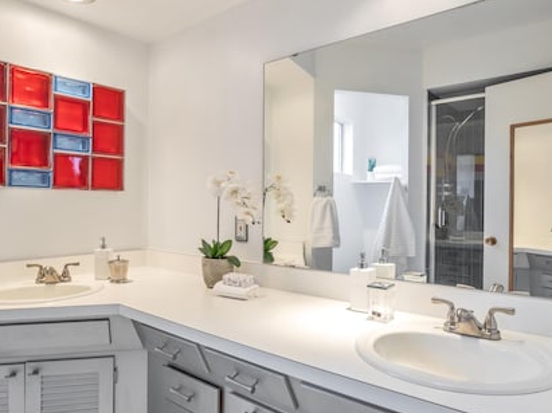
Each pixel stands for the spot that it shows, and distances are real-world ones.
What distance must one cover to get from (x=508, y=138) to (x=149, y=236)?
2.11 m

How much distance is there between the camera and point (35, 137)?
7.19 feet

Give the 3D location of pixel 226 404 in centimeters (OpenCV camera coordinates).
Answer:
(-18, 72, 149)

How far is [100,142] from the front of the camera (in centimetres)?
246

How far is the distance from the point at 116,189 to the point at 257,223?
99cm

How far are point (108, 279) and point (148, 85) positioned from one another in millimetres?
1285

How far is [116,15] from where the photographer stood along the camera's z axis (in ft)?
7.72

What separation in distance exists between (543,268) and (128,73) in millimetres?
2445

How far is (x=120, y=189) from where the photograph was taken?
256 centimetres

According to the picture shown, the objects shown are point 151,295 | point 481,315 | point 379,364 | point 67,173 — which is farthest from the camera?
point 67,173

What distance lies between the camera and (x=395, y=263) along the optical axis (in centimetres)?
161

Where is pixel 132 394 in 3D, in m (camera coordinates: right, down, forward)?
(-0.64, 0.85, 1.86)

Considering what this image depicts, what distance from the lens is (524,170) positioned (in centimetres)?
133

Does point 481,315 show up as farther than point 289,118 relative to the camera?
No

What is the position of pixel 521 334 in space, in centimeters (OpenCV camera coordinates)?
(77, 40, 129)

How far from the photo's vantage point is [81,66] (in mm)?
2410

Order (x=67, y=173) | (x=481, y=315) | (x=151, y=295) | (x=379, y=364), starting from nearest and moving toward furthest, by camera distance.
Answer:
(x=379, y=364), (x=481, y=315), (x=151, y=295), (x=67, y=173)

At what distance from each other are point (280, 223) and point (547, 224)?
1.10 m

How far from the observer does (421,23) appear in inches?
61.6

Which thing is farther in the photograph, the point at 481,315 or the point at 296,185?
the point at 296,185

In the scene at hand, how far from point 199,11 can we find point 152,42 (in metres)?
0.56

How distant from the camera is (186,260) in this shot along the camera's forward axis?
8.06ft
